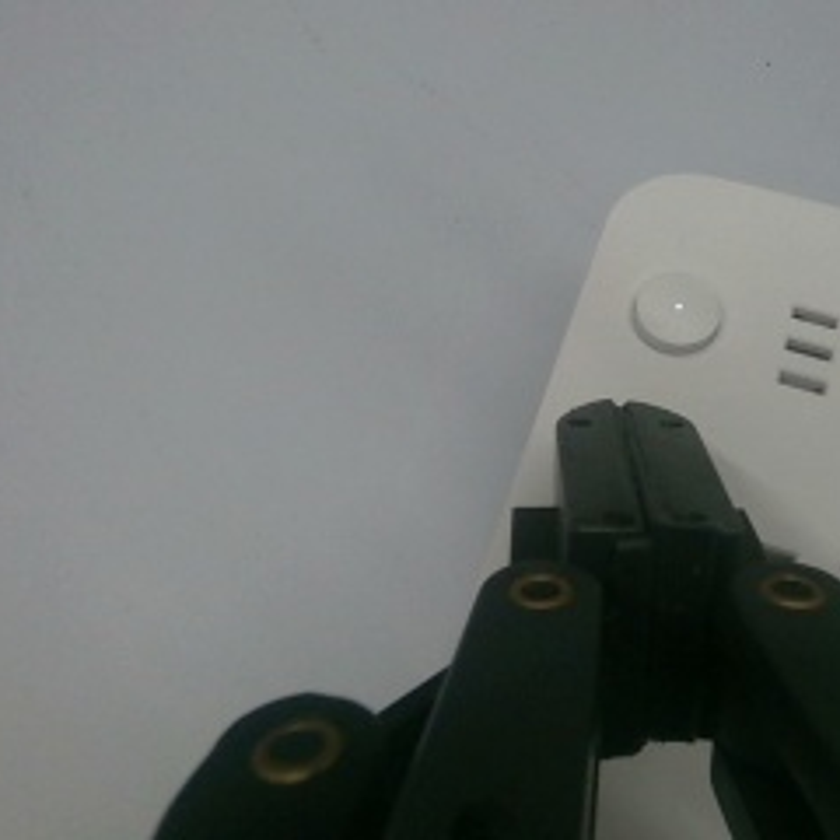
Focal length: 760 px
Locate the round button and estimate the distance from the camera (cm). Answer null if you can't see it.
677,313, 12.7cm
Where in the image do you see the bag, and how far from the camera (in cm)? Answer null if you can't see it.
null
